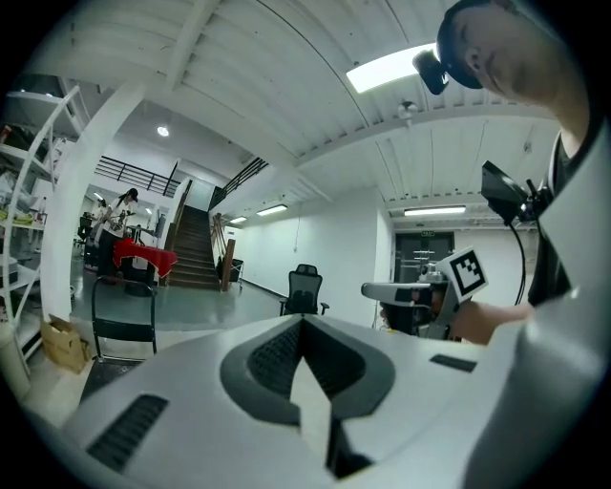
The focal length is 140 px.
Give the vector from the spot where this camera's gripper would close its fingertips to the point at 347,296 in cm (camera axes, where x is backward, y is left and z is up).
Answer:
(-229.3, -74.5, -85.9)

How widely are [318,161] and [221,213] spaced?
433.3cm

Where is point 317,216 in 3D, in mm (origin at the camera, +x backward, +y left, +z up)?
(-3251, -300, 661)

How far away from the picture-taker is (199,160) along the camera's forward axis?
512.3 centimetres

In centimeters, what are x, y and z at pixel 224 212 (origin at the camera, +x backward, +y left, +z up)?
(-468.9, 283.5, 116.3)

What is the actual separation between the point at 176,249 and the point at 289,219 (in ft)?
10.54

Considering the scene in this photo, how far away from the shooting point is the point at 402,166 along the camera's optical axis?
1.83m

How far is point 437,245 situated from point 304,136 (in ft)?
15.32

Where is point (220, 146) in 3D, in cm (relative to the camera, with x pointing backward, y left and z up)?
(-512.1, 374.4, 438.5)

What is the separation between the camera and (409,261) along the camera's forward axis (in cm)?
393.7

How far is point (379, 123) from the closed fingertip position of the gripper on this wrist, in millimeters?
2021

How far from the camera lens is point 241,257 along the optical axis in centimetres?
517.3

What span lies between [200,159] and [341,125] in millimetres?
6818

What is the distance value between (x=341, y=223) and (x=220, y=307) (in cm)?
267.5

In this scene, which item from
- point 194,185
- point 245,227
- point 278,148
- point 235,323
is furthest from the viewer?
point 194,185

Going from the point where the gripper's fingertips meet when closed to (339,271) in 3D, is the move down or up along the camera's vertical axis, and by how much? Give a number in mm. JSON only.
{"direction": "down", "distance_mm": 445}

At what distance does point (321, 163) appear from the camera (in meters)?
2.18

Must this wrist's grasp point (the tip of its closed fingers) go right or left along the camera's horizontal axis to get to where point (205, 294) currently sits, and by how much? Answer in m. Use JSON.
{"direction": "left", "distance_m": 1.987}

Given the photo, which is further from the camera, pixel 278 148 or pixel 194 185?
pixel 194 185

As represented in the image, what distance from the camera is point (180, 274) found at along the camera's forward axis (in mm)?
2636

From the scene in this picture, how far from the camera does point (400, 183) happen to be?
2.24 meters

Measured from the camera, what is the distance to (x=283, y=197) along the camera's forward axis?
139.33 inches

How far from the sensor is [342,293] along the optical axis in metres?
2.48

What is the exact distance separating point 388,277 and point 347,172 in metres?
2.48

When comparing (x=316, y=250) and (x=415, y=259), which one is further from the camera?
(x=415, y=259)

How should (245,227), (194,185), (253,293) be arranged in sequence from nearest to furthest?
1. (253,293)
2. (245,227)
3. (194,185)

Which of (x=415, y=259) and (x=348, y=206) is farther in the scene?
(x=415, y=259)
